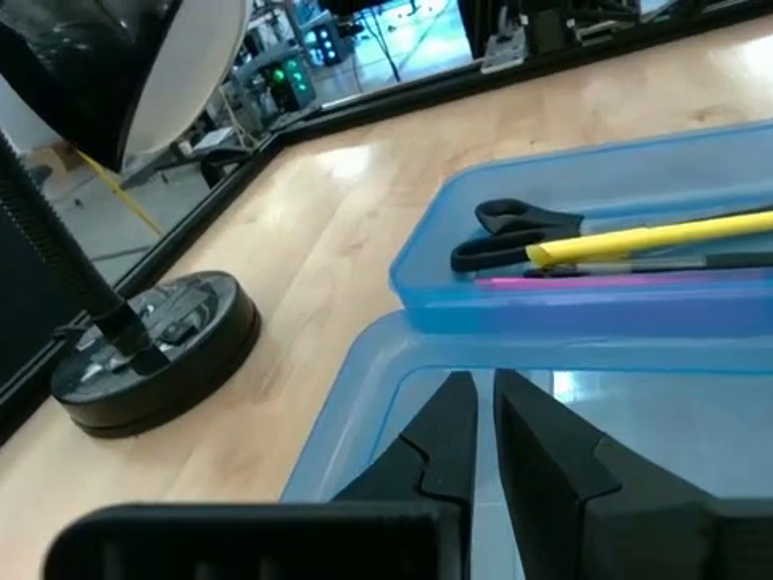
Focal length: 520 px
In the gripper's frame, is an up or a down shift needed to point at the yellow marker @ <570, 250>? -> The gripper should go down.
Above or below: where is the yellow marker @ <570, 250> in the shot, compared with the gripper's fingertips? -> The yellow marker @ <570, 250> appears above the gripper's fingertips in the shot.
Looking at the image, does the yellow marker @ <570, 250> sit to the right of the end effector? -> Yes.
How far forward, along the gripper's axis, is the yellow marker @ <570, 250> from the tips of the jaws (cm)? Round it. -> 19 cm more.
